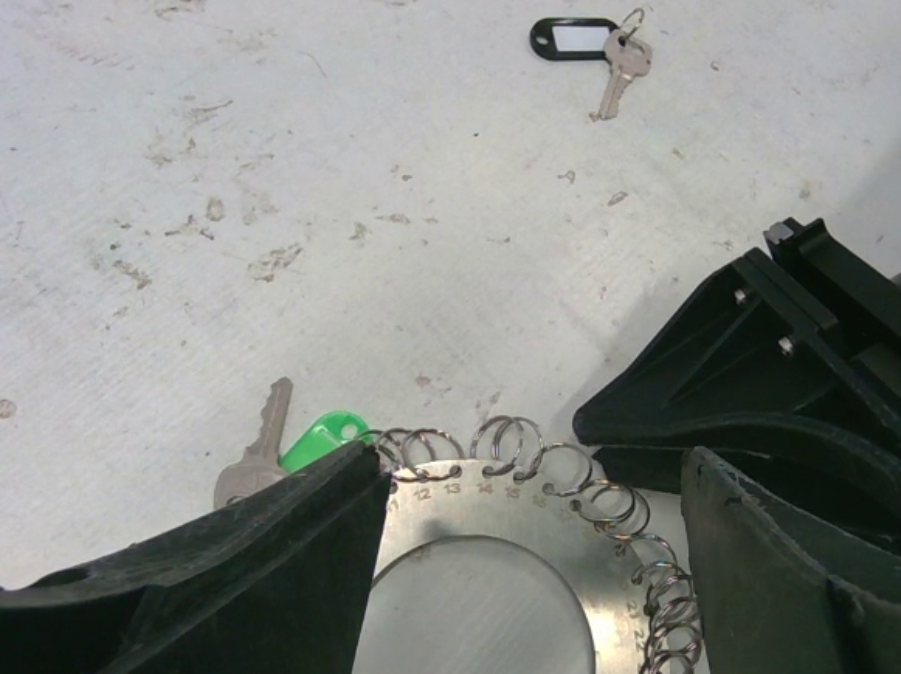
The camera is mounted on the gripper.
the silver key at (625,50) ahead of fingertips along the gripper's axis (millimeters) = 253
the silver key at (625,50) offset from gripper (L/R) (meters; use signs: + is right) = +0.039
